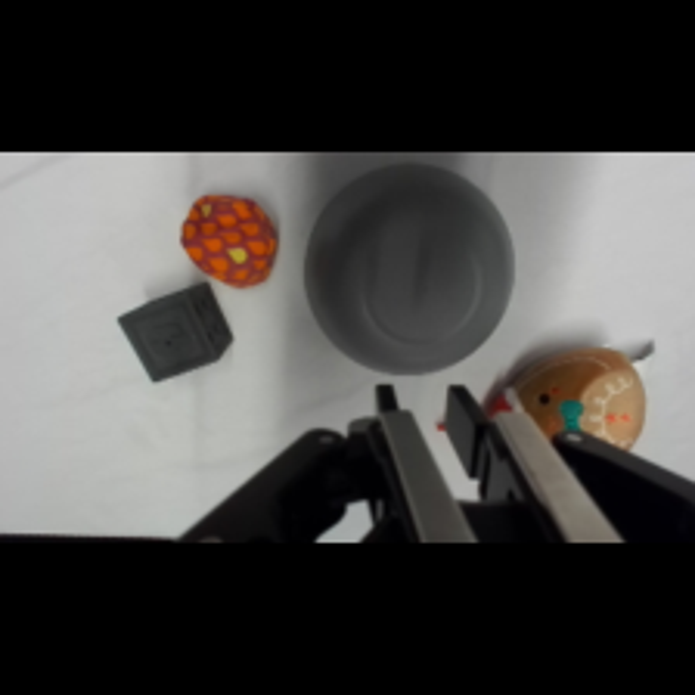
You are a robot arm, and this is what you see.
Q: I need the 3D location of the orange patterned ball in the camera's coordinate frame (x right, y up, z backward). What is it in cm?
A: (-8.4, 8.0, -26.7)
